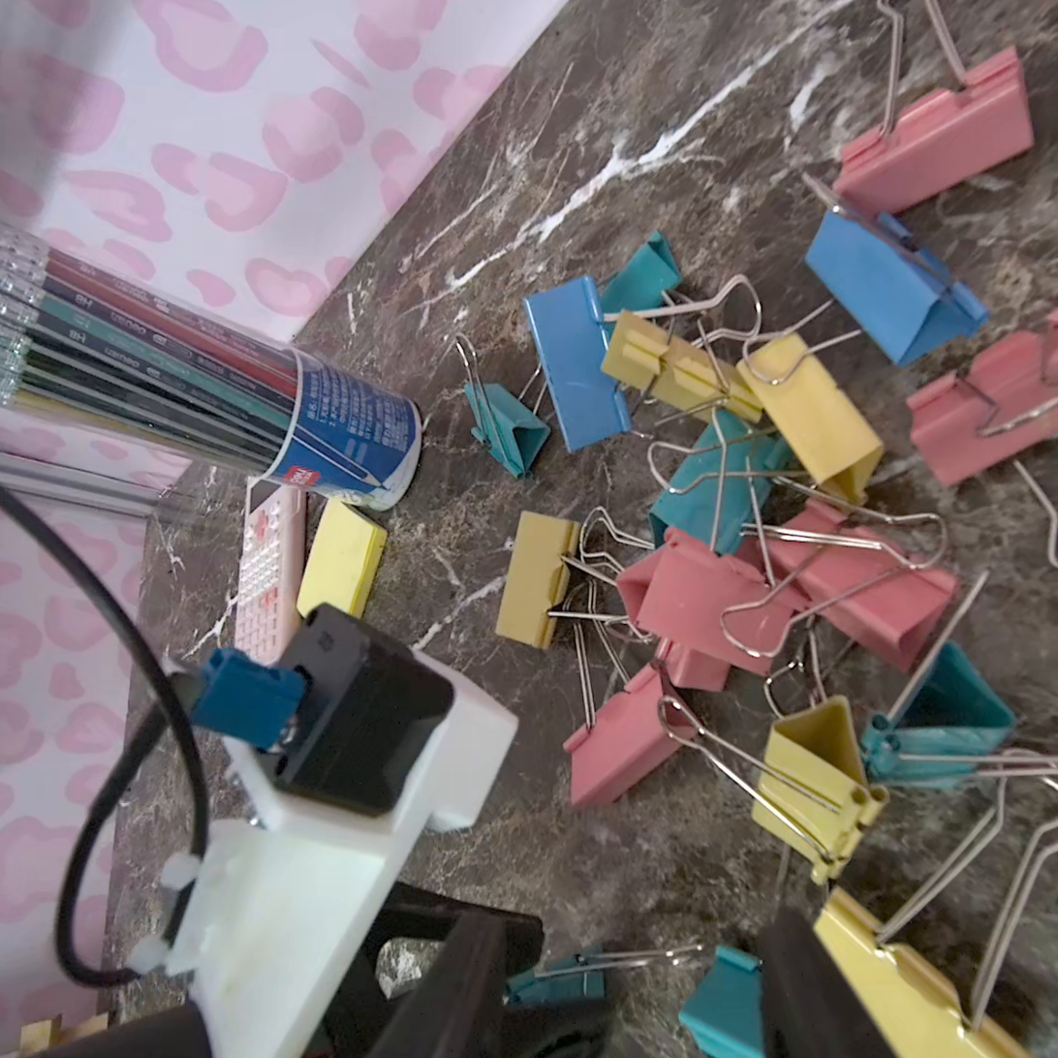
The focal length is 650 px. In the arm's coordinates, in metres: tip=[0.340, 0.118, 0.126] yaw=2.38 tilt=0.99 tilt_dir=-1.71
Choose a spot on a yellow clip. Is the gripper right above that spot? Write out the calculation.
Yellow clip: at (545, 536)
Where the gripper would land: (903, 875)
Gap right in the picture: about -0.124 m
Gap up in the picture: about 0.113 m
Picture right, in the arm's axes = (cos(yaw), sin(yaw)) = (cos(2.38), sin(2.38)) = (-0.724, 0.690)
Picture up, in the arm's axes = (-sin(yaw), cos(yaw)) = (-0.690, -0.724)
Move = gap right * picture right + gap up * picture up = -0.124 * (-0.724, 0.690) + 0.113 * (-0.690, -0.724) = (0.012, -0.167) m
New position = tip + move = (0.340, 0.118) + (0.012, -0.167) = (0.352, -0.049) m
Length of the move = sqrt(0.012^2 + (-0.167)^2) = 0.167 m
Lined up (within 0.02 m)? 0.167 >= 0.02, so no
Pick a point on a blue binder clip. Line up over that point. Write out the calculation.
Blue binder clip: at (565, 309)
Where the gripper would land: (903, 875)
Gap right in the picture: about -0.074 m
Gap up in the picture: about 0.169 m
Picture right, in the arm's axes = (cos(yaw), sin(yaw)) = (cos(2.38), sin(2.38)) = (-0.724, 0.690)
Picture up, in the arm's axes = (-sin(yaw), cos(yaw)) = (-0.690, -0.724)
Move = gap right * picture right + gap up * picture up = -0.074 * (-0.724, 0.690) + 0.169 * (-0.690, -0.724) = (-0.063, -0.173) m
New position = tip + move = (0.340, 0.118) + (-0.063, -0.173) = (0.277, -0.055) m
Length of the move = sqrt((-0.063)^2 + (-0.173)^2) = 0.184 m
Lined up to begin with (within 0.02 m)? 0.184 >= 0.02, so no
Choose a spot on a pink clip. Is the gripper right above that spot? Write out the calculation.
Pink clip: at (1030, 387)
Where the gripper would land: (903, 875)
Gap right in the picture: about 0.051 m
Gap up in the picture: about 0.108 m
Picture right, in the arm's axes = (cos(yaw), sin(yaw)) = (cos(2.38), sin(2.38)) = (-0.724, 0.690)
Picture up, in the arm's axes = (-sin(yaw), cos(yaw)) = (-0.690, -0.724)
Move = gap right * picture right + gap up * picture up = 0.051 * (-0.724, 0.690) + 0.108 * (-0.690, -0.724) = (-0.111, -0.043) m
New position = tip + move = (0.340, 0.118) + (-0.111, -0.043) = (0.229, 0.075) m
Length of the move = sqrt((-0.111)^2 + (-0.043)^2) = 0.119 m
Lined up (within 0.02 m)? 0.119 >= 0.02, so no
